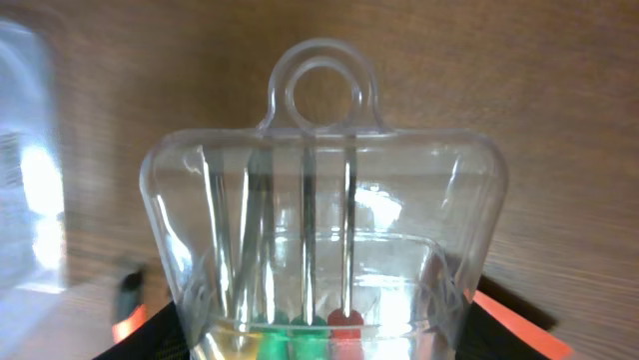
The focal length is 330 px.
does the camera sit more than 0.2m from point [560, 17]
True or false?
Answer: False.
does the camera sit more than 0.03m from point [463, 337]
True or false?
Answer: True.
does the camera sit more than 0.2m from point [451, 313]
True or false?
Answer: False.
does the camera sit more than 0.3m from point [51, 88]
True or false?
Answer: False.
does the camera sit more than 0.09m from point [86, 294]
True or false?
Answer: True.
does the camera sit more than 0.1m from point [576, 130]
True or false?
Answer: True.
